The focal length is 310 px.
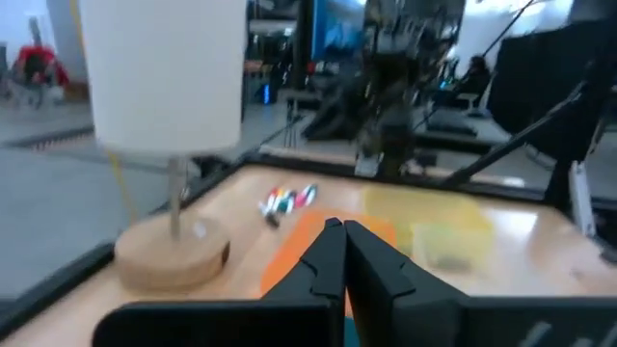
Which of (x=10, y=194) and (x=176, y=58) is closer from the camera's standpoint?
(x=176, y=58)

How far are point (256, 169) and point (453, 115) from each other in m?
0.896

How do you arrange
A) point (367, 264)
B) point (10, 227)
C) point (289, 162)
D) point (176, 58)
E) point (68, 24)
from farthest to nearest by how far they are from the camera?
point (68, 24), point (10, 227), point (289, 162), point (176, 58), point (367, 264)

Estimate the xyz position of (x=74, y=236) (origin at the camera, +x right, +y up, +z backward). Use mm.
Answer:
(-1369, -347, -1788)

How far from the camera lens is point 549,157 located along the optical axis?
27.71 inches

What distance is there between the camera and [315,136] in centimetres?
53.5

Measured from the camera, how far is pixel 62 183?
241.8 cm

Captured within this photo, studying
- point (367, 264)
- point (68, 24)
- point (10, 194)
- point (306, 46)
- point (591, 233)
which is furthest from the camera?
point (68, 24)

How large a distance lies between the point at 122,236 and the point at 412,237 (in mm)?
387

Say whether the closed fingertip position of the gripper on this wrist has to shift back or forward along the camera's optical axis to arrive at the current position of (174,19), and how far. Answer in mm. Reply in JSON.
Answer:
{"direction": "forward", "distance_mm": 170}

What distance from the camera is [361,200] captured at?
65.8 cm

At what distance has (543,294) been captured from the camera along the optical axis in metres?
0.413

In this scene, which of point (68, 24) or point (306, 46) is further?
point (68, 24)

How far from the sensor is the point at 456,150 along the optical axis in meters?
1.074

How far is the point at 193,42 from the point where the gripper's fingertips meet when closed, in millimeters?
262

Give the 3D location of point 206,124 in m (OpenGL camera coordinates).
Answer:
(-0.107, 0.053, -0.321)

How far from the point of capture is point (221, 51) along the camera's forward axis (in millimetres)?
311

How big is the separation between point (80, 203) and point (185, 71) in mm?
2400

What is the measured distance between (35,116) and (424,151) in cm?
491.1

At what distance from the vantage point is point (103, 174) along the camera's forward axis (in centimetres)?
265.3

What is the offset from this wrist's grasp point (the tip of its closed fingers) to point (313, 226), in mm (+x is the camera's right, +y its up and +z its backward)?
(-6, -51, -323)

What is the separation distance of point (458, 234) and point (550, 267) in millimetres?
182

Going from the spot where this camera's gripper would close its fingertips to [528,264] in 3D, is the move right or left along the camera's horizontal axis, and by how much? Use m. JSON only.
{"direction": "right", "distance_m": 0.326}

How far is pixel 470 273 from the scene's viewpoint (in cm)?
44.6

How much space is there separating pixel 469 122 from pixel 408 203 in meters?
0.731

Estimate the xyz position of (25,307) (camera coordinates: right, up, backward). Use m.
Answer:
(-0.295, -0.135, -0.319)

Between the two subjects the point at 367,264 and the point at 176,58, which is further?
the point at 176,58
